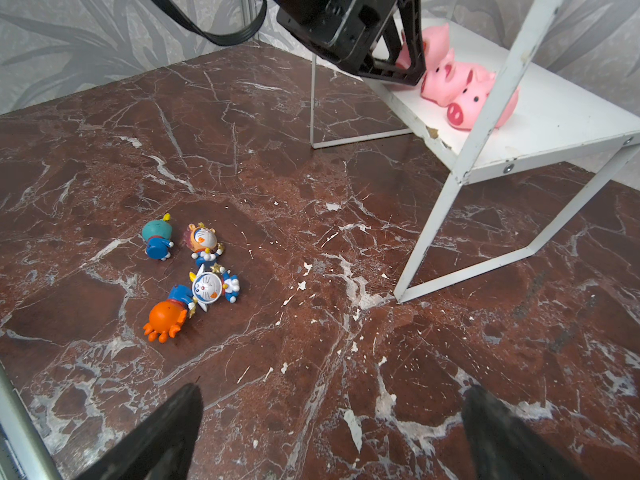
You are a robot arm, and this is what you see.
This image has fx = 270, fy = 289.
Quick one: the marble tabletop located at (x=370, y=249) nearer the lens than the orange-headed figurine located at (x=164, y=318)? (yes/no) No
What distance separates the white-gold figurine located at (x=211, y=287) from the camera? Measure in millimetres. About 265 millimetres.
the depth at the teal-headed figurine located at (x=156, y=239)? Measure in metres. 0.299 metres.
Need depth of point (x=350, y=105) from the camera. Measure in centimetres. It's about 56.0 centimetres away.
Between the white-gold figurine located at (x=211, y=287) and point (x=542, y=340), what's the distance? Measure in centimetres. roughly 33.8 centimetres
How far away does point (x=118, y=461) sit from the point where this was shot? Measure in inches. I'd estimate 2.5 inches.
